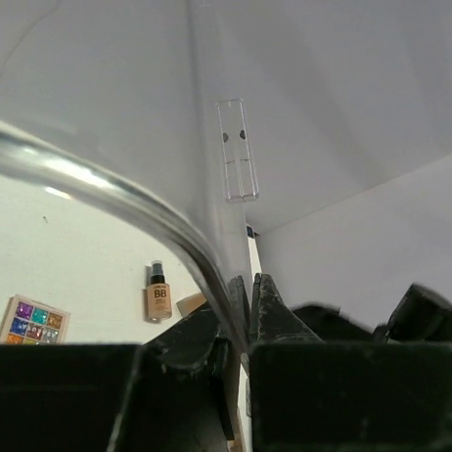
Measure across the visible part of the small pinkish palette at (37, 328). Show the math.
Actual size: about 6.9 cm
Endpoints: (5, 318), (63, 337)
Size in the image = sqrt((63 - 5)^2 + (337 - 318)^2) = 61 px
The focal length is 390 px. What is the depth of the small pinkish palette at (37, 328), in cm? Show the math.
Distance from the camera = focal length * actual size / size in the image = 390 * 6.9 / 61 = 44.1 cm
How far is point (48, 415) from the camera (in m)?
0.030
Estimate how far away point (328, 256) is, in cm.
100.5
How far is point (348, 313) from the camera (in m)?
0.937
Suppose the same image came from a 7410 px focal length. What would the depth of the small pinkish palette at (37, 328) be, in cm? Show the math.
Distance from the camera = focal length * actual size / size in the image = 7410 * 6.9 / 61 = 838.2 cm
